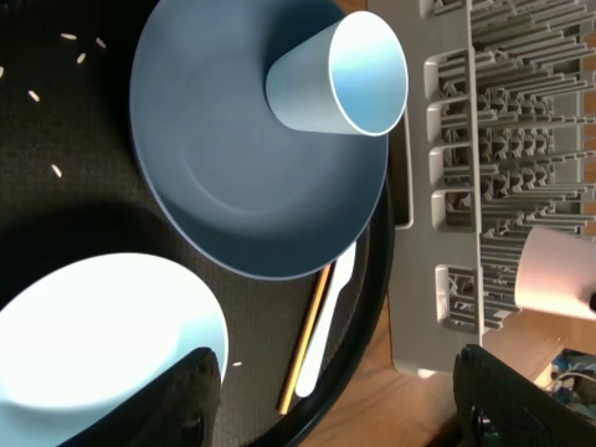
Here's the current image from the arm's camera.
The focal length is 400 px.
With respect to the fingers, the light-blue cup at x=358, y=103 is located on the right.
Relative to my fingers, the round tray at x=46, y=204 is on my left.
The scene depth at the light-blue cup at x=358, y=103 is 0.297 meters.
In the gripper frame, the vertical correction needed to align with the light-blue cup at x=358, y=103 is 0.021 meters up.
